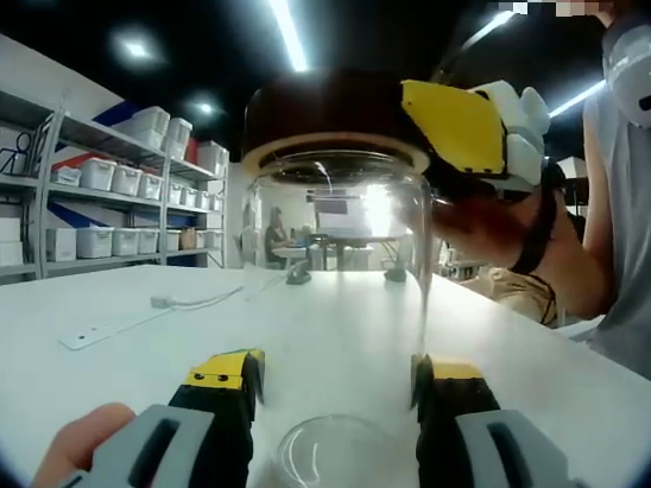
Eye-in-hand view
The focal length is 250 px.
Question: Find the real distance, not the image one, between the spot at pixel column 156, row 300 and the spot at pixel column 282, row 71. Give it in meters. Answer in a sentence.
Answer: In the real scene, the spot at pixel column 156, row 300 and the spot at pixel column 282, row 71 are separated by 3.06 m, point to point.

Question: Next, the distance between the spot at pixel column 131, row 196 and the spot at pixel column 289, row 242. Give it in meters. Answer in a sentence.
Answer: The distance from the spot at pixel column 131, row 196 to the spot at pixel column 289, row 242 is 2.30 m.

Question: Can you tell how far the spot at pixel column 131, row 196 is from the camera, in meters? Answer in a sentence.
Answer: The spot at pixel column 131, row 196 sits 1.64 m from the camera.

